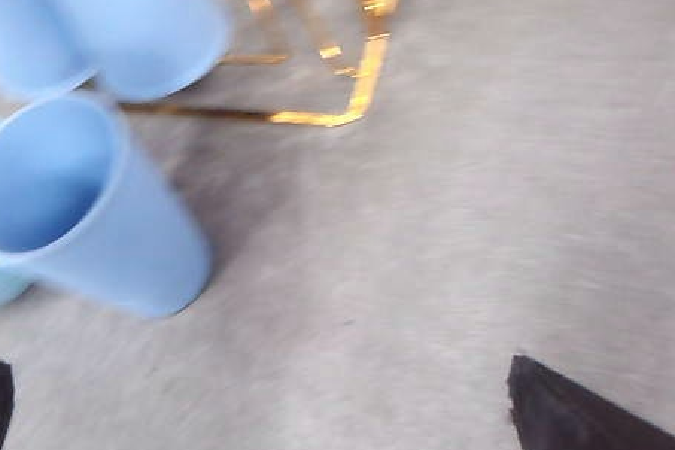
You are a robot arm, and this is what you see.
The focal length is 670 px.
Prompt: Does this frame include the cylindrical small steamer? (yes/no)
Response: No

Prompt: Where in the image can you see any cup? If it isn't there, say "unknown".
Response: column 93, row 224

